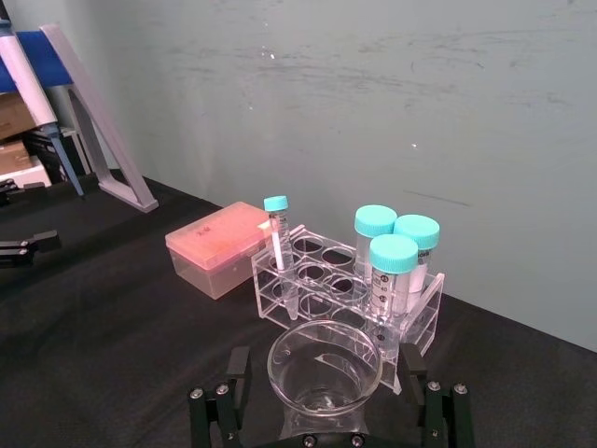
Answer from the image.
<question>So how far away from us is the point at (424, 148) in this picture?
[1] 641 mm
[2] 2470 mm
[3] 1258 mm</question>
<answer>1</answer>
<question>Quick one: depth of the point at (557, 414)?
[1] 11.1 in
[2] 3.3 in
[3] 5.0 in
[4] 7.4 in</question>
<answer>1</answer>
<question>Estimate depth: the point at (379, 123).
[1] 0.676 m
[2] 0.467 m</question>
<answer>1</answer>
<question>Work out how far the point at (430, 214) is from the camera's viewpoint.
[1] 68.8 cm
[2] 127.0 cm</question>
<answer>1</answer>
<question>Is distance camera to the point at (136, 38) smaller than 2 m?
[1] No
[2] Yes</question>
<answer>2</answer>
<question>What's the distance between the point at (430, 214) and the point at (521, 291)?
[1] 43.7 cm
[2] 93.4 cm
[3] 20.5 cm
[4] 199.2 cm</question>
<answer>3</answer>
